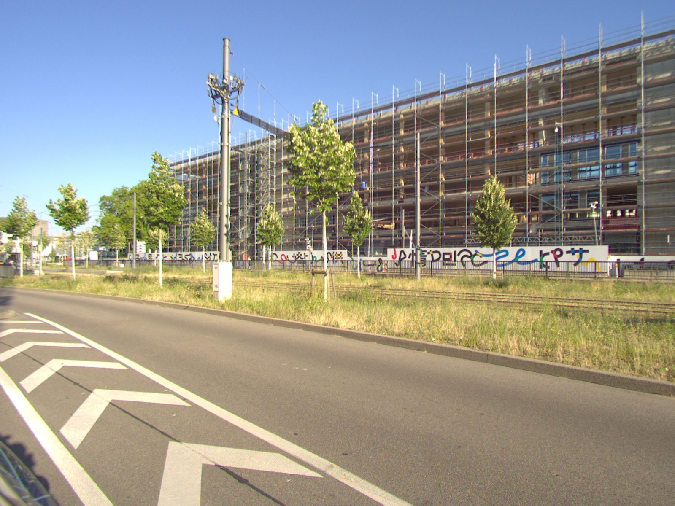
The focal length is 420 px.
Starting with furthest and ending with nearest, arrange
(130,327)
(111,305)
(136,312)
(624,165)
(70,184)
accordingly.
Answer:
(624,165) > (70,184) > (111,305) > (136,312) > (130,327)

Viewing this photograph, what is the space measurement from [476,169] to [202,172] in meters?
52.4

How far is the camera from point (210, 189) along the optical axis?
75.0 m

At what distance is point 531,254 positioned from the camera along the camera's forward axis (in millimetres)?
35619

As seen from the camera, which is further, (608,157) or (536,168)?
(536,168)

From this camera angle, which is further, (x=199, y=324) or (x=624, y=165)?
(x=624, y=165)

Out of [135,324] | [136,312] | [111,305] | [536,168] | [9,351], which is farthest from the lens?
[536,168]

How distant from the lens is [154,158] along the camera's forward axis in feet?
63.2

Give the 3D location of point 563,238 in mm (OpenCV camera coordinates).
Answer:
(21589, -1334, 39934)

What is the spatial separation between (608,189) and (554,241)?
7.01 m

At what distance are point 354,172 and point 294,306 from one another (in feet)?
14.6

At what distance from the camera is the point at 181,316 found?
11.1 metres

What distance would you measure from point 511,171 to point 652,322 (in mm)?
42674

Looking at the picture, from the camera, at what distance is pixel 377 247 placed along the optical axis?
175 feet

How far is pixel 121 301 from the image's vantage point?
15.3 m

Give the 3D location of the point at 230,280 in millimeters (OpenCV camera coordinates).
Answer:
(-3297, 822, 13007)

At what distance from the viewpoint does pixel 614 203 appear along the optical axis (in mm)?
44635

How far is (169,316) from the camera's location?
35.7 feet

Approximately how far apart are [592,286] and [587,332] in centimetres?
1742

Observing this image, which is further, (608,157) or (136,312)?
(608,157)

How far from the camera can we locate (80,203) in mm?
25511

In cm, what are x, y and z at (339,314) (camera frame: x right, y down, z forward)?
(6, 138, 973)

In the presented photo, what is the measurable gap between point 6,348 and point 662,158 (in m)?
44.7
